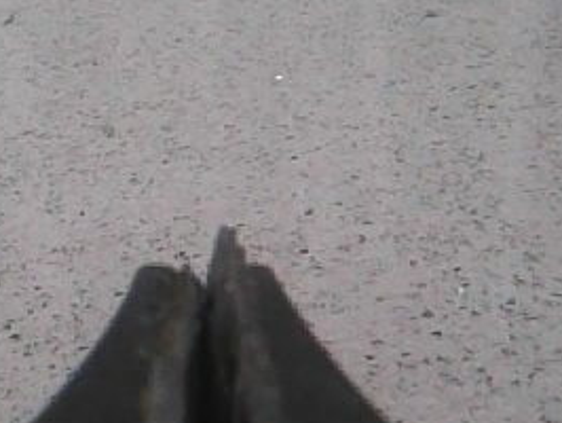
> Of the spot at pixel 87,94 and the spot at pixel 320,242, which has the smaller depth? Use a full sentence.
Of the spot at pixel 87,94 and the spot at pixel 320,242, nearest the camera position is the spot at pixel 320,242.
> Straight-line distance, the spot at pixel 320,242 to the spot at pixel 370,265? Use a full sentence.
Measured in 3D, the distance from the spot at pixel 320,242 to the spot at pixel 370,265 is 17 millimeters.
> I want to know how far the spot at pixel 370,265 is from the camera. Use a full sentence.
The spot at pixel 370,265 sits 275 millimeters from the camera.
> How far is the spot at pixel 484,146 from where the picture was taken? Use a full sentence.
The spot at pixel 484,146 has a depth from the camera of 328 millimeters.
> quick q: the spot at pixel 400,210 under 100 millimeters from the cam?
nope
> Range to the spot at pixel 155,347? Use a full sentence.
The spot at pixel 155,347 lies at roughly 99 millimeters from the camera.
